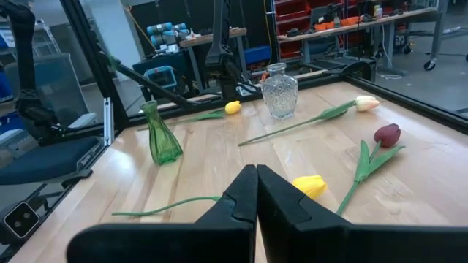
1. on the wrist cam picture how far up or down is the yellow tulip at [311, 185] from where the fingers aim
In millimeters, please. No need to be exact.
114 down
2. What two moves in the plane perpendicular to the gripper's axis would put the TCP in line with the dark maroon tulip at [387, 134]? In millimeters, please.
241 right / 83 down
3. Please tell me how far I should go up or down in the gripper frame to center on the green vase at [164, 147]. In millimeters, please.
147 down
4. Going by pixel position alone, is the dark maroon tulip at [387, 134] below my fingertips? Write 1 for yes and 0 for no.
0
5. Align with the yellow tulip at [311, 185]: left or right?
right
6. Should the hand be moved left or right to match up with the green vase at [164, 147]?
left
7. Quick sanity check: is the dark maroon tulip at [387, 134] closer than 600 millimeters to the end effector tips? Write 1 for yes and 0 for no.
1
